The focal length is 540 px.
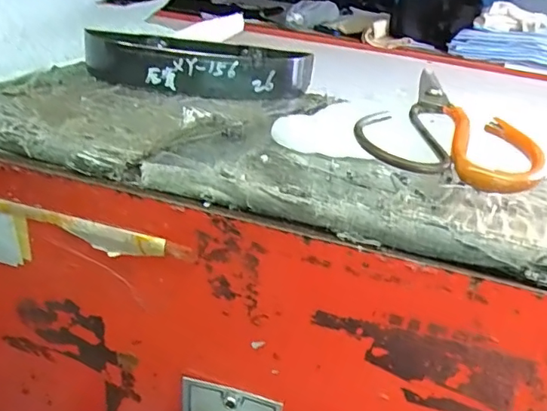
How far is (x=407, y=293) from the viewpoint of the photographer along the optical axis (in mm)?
251

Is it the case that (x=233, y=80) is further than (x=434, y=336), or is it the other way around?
(x=233, y=80)

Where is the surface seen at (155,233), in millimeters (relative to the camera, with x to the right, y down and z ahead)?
(-61, 14, 282)

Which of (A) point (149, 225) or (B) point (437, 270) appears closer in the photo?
(B) point (437, 270)

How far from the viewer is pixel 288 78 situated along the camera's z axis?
0.430m

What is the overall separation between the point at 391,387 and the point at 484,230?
9.5 cm

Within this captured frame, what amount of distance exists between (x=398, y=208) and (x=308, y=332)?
80mm

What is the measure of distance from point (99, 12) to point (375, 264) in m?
0.503

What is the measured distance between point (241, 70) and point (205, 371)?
0.214 metres

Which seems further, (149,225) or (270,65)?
(270,65)

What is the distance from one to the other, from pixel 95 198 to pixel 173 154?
0.047 m

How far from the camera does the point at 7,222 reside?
1.023 ft

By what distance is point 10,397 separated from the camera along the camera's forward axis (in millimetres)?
572

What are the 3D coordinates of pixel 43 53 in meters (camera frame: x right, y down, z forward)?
(-0.211, -0.140, 0.511)

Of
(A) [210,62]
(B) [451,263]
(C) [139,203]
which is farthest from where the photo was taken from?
(A) [210,62]

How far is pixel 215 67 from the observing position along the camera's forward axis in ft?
1.300

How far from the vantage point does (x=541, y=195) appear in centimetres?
29.0

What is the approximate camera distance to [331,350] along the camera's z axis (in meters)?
0.278

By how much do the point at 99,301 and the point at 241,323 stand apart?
0.089 m

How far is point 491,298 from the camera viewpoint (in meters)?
0.237

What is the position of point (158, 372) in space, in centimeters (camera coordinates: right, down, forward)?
(-6.9, 10.0, 33.1)

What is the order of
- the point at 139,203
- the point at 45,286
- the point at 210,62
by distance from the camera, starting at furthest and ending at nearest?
the point at 210,62 → the point at 45,286 → the point at 139,203

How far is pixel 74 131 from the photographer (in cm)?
30.9
